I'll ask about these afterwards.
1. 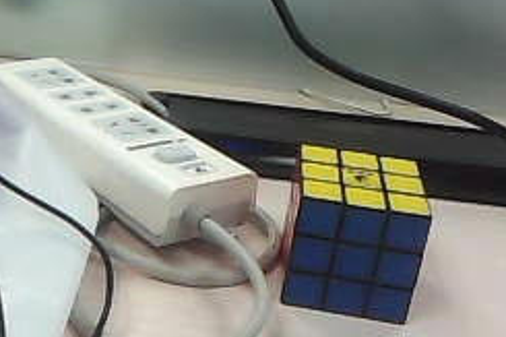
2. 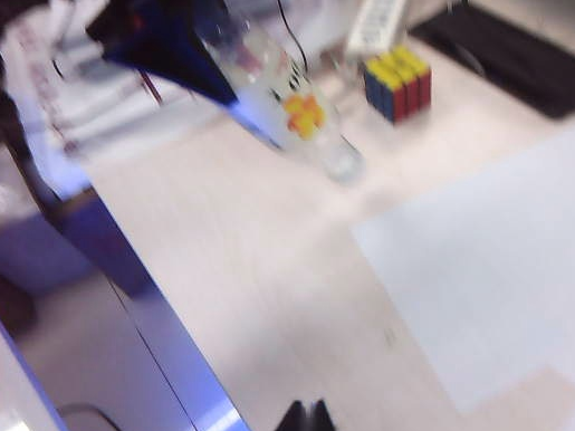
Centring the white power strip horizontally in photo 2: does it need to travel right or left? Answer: left
